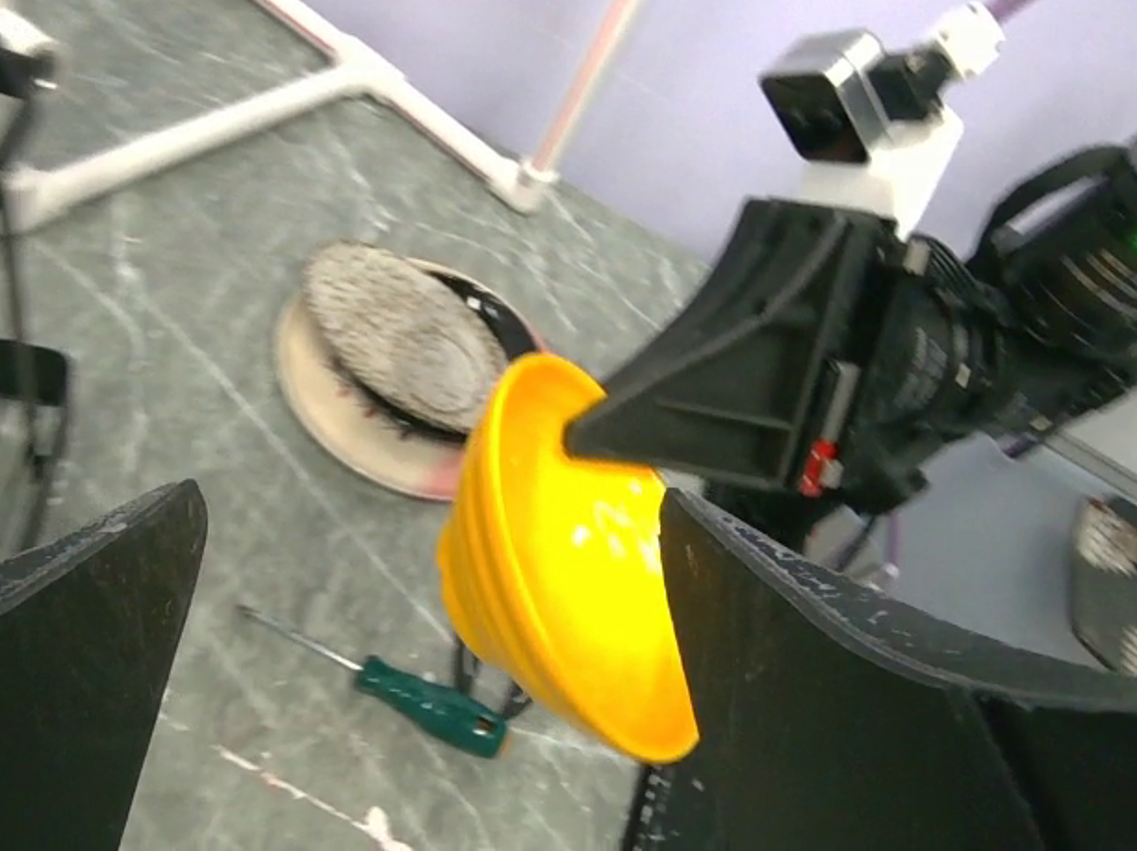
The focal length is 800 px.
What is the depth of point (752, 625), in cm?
10.2
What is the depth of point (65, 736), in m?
0.098
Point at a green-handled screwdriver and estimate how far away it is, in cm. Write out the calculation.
Location: (444, 711)
Edge pixels: (239, 610), (503, 742)
Span in pixels = √((503 - 239)² + (742 - 610)²) = 295 px
True span ≈ 15.8 cm
Distance = focal length · true span / span in pixels = 800 · 15.8 / 295 = 42.8 cm
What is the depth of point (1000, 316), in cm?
28.7
